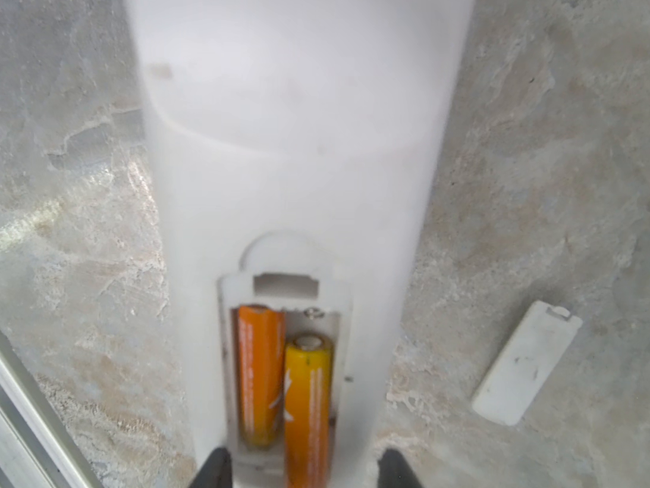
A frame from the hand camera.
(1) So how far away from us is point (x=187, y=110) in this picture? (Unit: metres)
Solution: 0.059
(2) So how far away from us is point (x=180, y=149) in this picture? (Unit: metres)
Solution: 0.062
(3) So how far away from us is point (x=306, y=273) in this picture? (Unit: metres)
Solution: 0.072
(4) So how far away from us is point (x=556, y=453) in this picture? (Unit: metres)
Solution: 0.208
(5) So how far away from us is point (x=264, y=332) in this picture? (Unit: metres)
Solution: 0.079
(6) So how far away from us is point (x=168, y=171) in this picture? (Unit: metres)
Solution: 0.064
